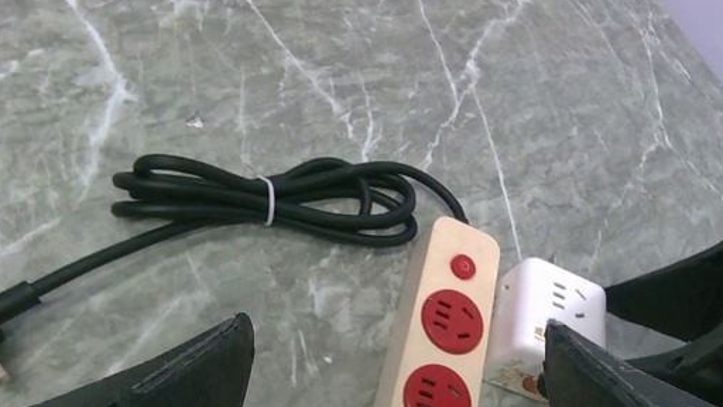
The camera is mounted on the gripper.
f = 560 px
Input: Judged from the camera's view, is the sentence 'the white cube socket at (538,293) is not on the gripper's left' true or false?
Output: true
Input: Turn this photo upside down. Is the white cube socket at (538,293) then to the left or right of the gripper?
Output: left
